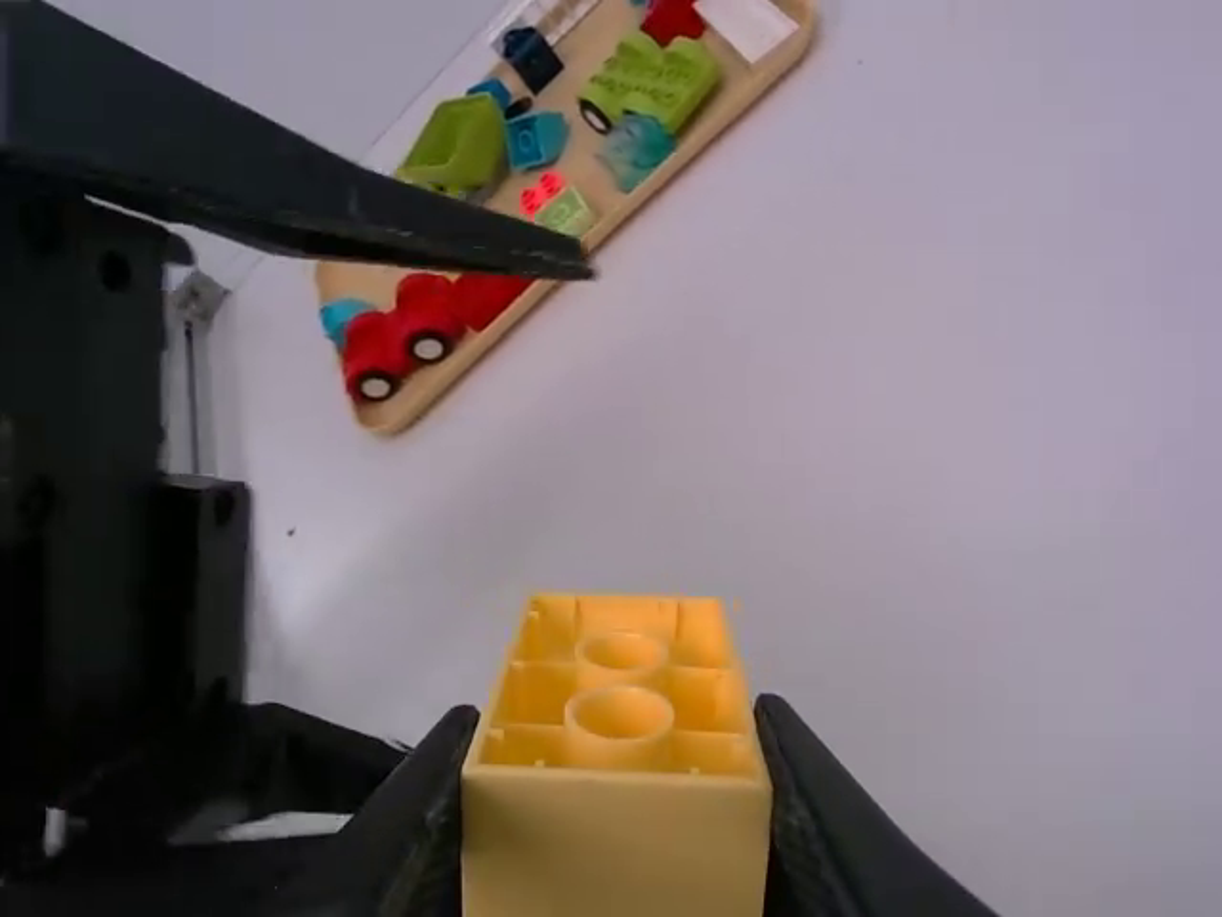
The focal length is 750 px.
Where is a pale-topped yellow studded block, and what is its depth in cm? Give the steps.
Location: (617, 791)
Edge pixels: (468, 755), (760, 755)
Size in pixels = 760 - 468 = 292 px
Real size: about 3.0 cm
Depth = focal length * real size / size in pixels = 750 * 3.0 / 292 = 7.7 cm
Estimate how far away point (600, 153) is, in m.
0.457
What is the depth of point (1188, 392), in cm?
25.0
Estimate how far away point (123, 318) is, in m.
0.133
